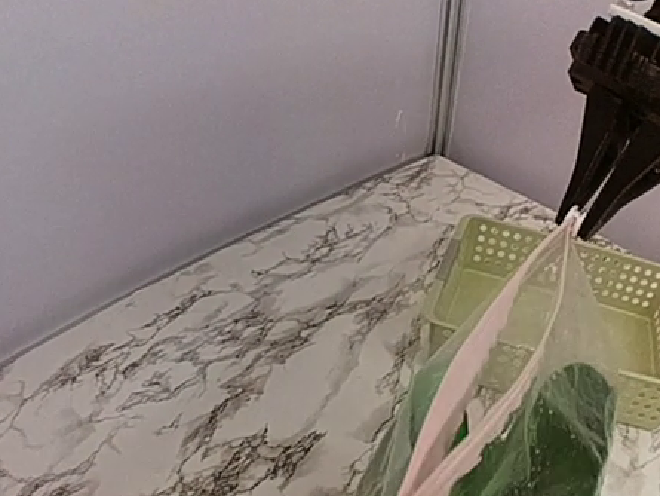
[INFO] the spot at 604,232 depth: 76 centimetres
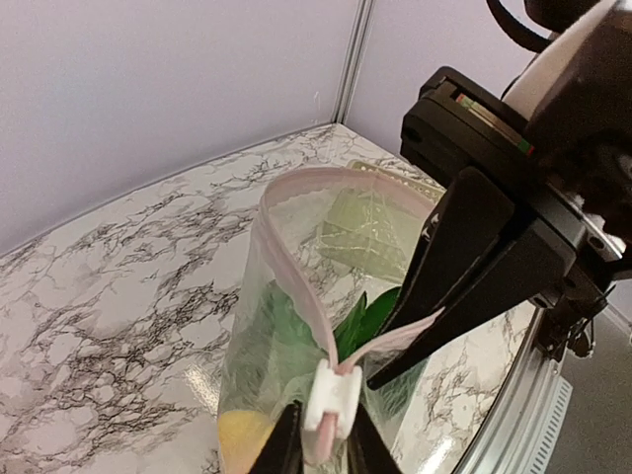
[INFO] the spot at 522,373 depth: 45 centimetres
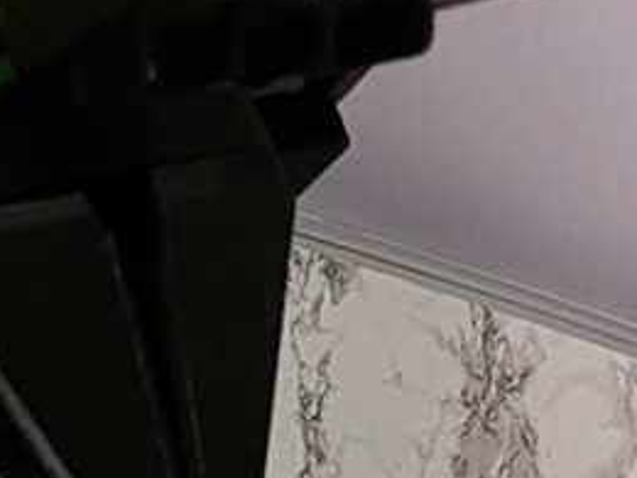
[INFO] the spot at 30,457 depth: 12 centimetres
